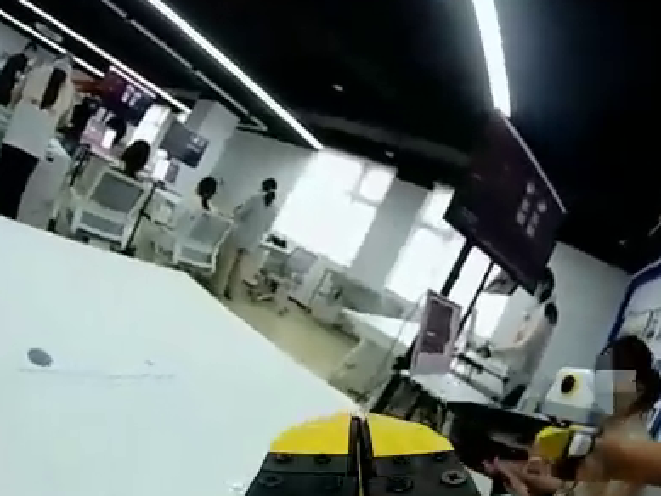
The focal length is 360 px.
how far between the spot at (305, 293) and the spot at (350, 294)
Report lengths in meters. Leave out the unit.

0.69

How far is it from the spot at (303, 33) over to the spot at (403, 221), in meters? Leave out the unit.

3.06

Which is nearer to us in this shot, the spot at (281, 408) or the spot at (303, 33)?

spot at (281, 408)

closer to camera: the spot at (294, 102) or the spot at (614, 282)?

spot at (614, 282)

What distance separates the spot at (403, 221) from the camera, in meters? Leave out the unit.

5.23

